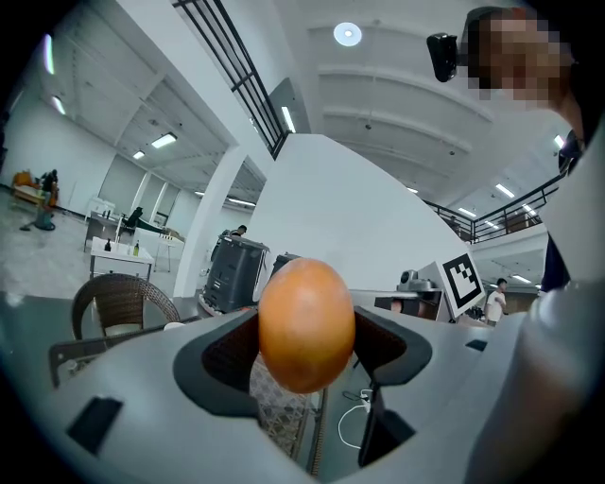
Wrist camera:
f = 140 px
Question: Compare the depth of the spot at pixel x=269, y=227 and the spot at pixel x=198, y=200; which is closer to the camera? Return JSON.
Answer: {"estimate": "spot at pixel x=269, y=227"}

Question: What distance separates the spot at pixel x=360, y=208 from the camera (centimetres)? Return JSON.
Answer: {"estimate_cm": 221}

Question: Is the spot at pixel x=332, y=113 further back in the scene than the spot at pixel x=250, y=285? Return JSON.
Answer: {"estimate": true}

